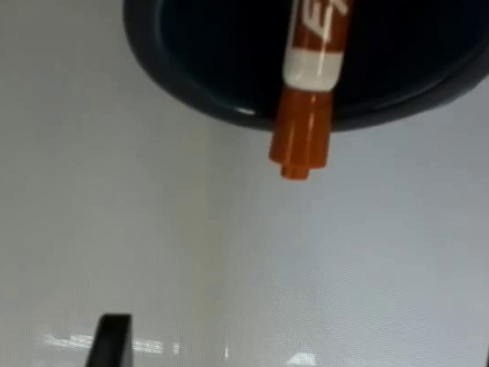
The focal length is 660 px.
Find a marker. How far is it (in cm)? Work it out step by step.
Pixel: (304, 147)
Edge pixels: (286, 51), (342, 61)
Size in pixels = √((342 - 286)² + (61 - 51)²) = 57 px
True size ≈ 1.6 cm
Depth = focal length × true size / size in pixels = 660 × 1.6 / 57 = 18.5 cm
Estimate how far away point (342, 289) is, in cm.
96.5
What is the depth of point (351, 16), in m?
0.210
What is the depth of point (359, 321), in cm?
96.2
